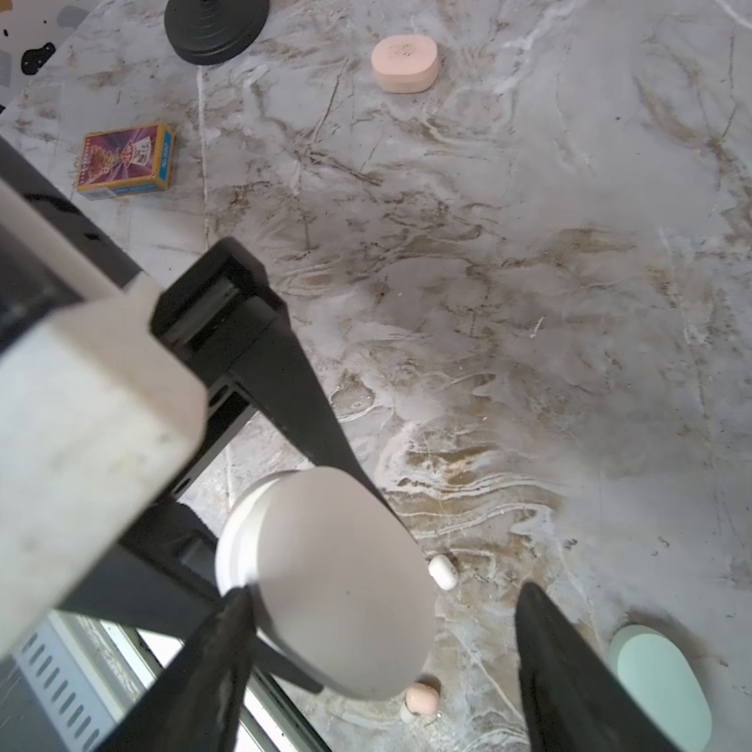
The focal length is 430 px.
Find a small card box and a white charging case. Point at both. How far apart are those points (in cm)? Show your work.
Small card box: pixel (128, 160), depth ≈ 42.1 cm
White charging case: pixel (339, 581), depth ≈ 10.8 cm
Offset across the image ≈ 33.5 cm
Depth offset = 42.1 - 10.8 = 31.3 cm
Distance = √(offset across the image² + depth offset²) = √(33.5² + 31.3²) = 45.8 cm
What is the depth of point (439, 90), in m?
0.40
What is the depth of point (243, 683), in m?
0.09
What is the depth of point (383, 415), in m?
0.34
